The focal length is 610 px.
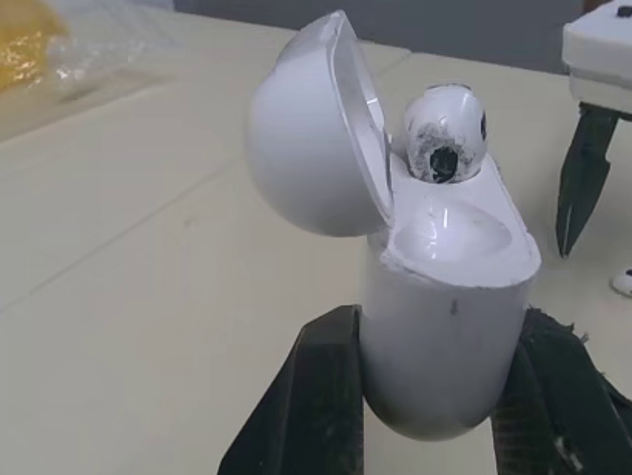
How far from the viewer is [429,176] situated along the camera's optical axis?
0.253ft

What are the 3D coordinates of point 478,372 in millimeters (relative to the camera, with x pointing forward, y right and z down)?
(71, 19, 16)

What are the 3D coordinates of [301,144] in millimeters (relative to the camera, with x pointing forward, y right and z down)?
(65, -1, -10)

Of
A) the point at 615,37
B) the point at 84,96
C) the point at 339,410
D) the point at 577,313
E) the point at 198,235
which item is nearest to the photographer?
the point at 339,410

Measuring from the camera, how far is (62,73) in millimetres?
479

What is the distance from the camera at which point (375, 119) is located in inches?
3.00

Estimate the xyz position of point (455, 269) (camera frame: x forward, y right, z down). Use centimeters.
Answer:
(6.6, 1.5, 0.4)

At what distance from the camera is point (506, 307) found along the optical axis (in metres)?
0.067

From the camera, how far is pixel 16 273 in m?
0.293

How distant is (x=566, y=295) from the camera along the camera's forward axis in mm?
270

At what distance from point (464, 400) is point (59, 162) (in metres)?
0.375

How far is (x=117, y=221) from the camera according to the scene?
333 millimetres

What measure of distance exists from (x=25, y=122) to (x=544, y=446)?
462 millimetres

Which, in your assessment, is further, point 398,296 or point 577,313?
point 577,313

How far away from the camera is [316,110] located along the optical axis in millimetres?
65

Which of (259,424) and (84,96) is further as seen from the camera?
(84,96)

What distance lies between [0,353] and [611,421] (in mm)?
243

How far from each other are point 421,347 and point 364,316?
0.010m

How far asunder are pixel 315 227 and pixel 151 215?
282 mm

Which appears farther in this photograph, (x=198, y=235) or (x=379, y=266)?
(x=198, y=235)

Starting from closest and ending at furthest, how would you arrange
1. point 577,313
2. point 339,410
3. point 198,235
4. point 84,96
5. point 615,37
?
point 339,410, point 615,37, point 577,313, point 198,235, point 84,96

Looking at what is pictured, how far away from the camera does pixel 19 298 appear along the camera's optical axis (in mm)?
277

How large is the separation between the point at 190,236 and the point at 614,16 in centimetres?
21.8
